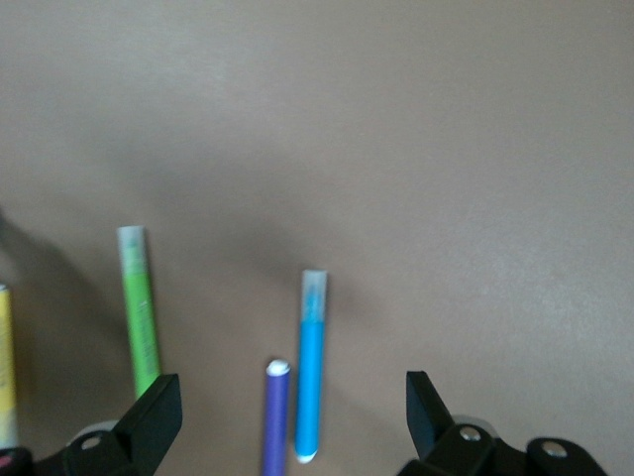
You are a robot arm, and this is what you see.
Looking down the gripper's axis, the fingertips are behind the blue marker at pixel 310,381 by 9.0 centimeters.
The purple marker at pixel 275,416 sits 11.5 centimeters from the gripper's fingertips.
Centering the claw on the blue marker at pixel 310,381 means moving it 0.6 centimeters to the right and 4.6 centimeters down.
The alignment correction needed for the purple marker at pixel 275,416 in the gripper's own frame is 1.8 centimeters to the left and 7.1 centimeters down.
